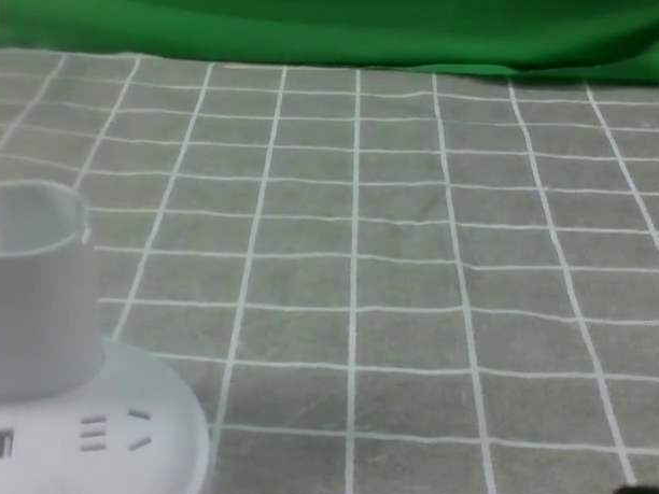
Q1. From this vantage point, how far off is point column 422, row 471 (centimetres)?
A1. 33.5 cm

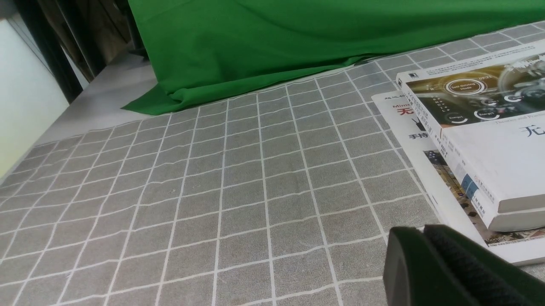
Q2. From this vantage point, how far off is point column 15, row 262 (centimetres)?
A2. 38.5 cm

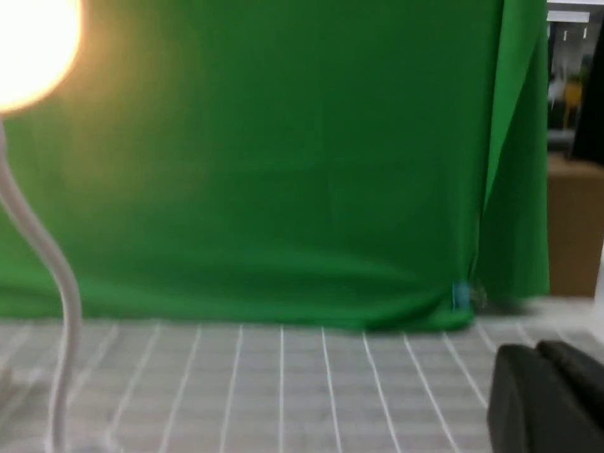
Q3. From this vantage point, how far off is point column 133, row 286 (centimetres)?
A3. 67.7 cm

